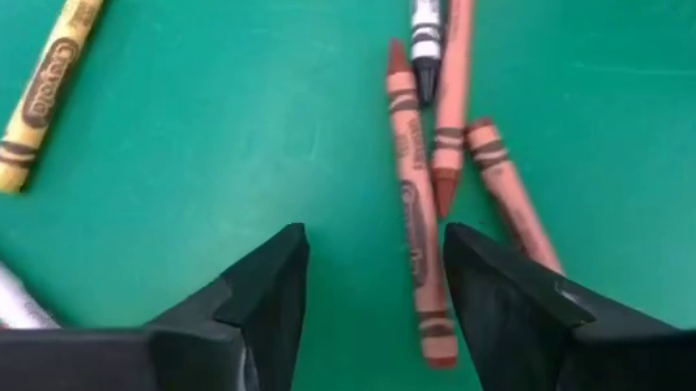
<question>Is it wrong to say the yellow crayon at <17, 149> isn't to the right of the brown-red crayon at <499, 173>?</question>
<answer>no</answer>
<question>Which direction should a lid resting on the yellow crayon at <17, 149> be shifted in the image to cover the brown crayon at <439, 342> instead, right or left?</question>
<answer>right</answer>
<question>Dragging the brown-red crayon at <499, 173> to the left in the image: toward the centre or away from the centre?</question>
<answer>toward the centre</answer>
